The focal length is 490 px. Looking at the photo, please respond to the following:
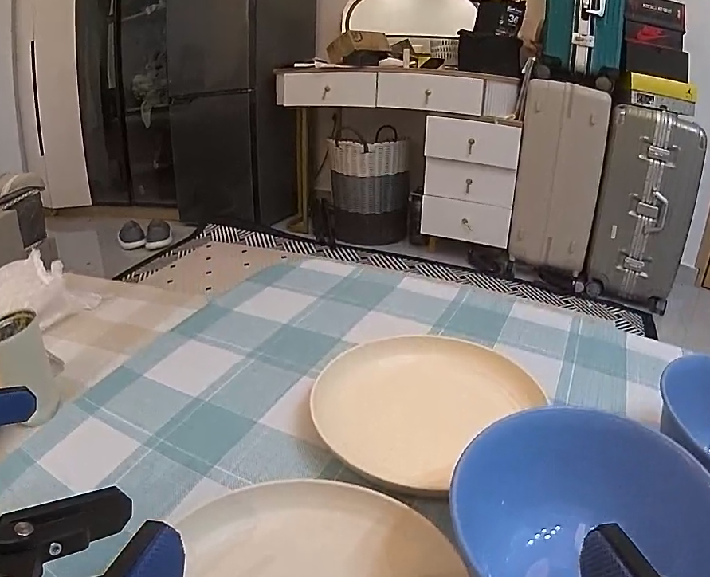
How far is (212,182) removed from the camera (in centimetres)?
241.7

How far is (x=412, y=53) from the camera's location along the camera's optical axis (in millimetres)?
1965

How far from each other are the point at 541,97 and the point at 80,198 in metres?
2.884

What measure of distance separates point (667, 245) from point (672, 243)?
2.5cm

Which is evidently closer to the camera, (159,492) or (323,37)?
(159,492)

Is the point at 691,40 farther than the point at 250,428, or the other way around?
the point at 691,40

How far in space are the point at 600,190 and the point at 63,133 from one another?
316.6 centimetres

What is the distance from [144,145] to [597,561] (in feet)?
9.983

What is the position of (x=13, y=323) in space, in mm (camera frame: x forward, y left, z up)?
(541, 458, -21)

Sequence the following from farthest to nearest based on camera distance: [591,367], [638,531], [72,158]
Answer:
1. [72,158]
2. [591,367]
3. [638,531]

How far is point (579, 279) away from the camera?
186.3 cm

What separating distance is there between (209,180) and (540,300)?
1687 mm

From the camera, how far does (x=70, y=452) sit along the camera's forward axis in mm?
386

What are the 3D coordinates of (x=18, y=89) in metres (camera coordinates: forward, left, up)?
(2.699, 2.378, 1.572)

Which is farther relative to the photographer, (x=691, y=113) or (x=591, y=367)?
(x=691, y=113)

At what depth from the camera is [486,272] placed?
6.537 ft

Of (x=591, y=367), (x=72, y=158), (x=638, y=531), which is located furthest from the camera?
(x=72, y=158)

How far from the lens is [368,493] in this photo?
318mm

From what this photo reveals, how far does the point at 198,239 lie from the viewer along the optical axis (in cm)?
235.6

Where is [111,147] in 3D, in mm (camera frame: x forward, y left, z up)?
(2765, 1527, 961)

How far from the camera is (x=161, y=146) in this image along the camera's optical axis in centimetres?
261.5

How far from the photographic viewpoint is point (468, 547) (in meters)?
0.208

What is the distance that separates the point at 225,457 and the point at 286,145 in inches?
86.30
